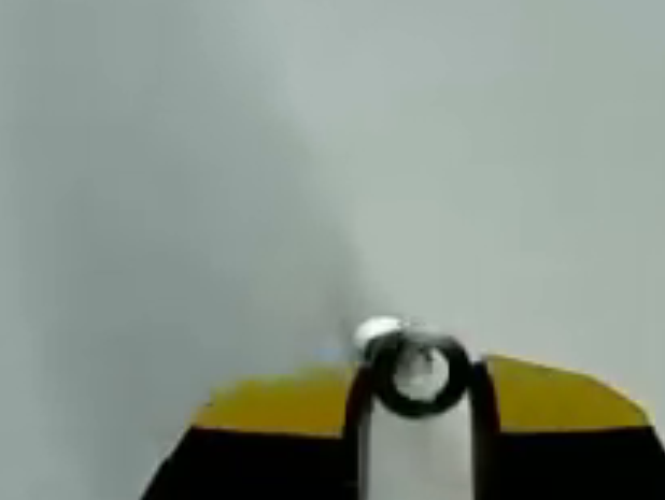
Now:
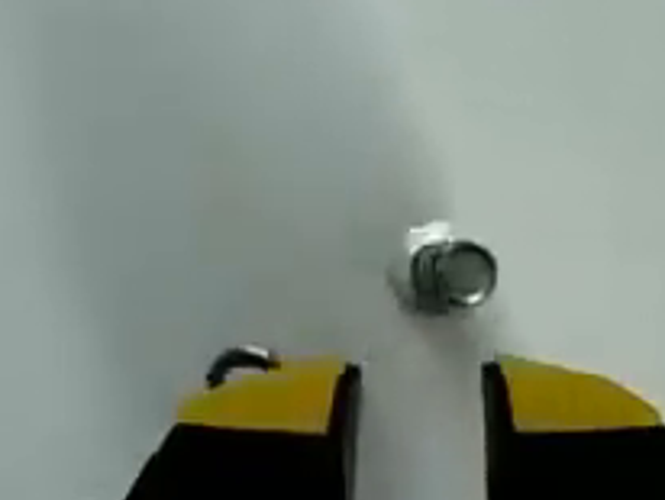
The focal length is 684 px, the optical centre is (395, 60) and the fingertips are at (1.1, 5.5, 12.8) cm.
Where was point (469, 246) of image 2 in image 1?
[406, 338]
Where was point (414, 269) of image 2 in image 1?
[366, 356]
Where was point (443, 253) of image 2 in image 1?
[392, 344]
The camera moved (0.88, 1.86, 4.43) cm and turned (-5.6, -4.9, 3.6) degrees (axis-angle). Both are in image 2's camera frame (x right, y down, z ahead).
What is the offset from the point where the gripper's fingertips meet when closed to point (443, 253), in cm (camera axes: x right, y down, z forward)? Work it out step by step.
Match in image 1: (392, 344)
Lens distortion: large, but it has little effect on this depth
Without the rotation = (392, 344) rotated by (5.6, 4.9, -3.6) degrees = (465, 267)
Shift in x = 465 − 443 = 22 px
Pixels from centre = 465 − 395 = 70 px
Depth = (focal length × move right − pixels from centre × move ahead) / shift = (684 × 0.88 − 70 × 4.43) / 22 = (601.92 − 310.1) / 22 = 291.82 / 22 = 13.3 cm
Right of the camera ≈ 1.0 cm
Down from the camera ≈ 3.9 cm
From the fingertips = (right, down, depth) − fingertips = (1.0, 3.9, 13.3) − (1.1, 5.5, 12.8) = (-0.1, -1.6, 0.5) cm
Would the fingertips close on that exact spot? maybe
